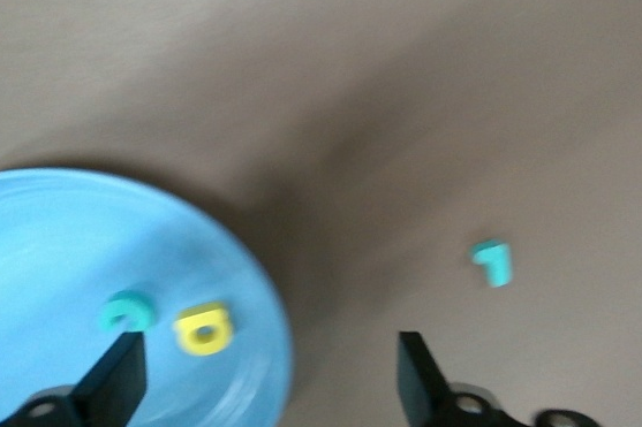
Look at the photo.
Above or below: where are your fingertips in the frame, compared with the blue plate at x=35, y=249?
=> Below.
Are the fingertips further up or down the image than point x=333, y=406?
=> Up.
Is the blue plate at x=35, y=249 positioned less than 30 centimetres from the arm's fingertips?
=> Yes.
